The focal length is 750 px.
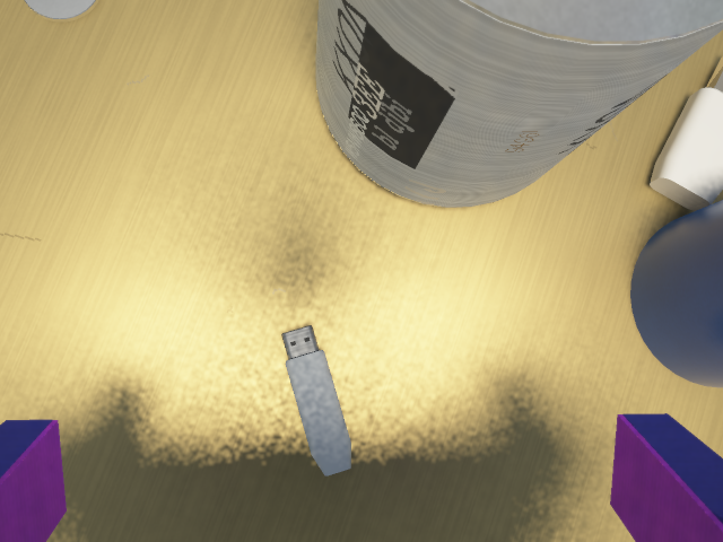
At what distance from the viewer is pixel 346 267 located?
20.1 cm

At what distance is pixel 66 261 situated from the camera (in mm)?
195

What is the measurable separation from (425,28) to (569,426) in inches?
4.93

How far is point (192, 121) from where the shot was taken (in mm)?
202

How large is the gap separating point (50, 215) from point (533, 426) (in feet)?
0.456

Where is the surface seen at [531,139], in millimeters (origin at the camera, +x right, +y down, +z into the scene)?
(32, -25, 142)

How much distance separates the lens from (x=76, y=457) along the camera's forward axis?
7.42 inches

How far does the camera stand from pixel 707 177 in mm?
200

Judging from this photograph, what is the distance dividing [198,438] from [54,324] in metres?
0.047

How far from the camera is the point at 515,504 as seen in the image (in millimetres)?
196

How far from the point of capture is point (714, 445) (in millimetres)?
202

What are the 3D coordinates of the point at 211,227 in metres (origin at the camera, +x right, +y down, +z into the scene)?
(-0.040, -0.012, 0.199)

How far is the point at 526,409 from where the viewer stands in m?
0.199

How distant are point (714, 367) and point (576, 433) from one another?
0.039m

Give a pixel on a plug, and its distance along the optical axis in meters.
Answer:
(318, 401), 0.188 meters
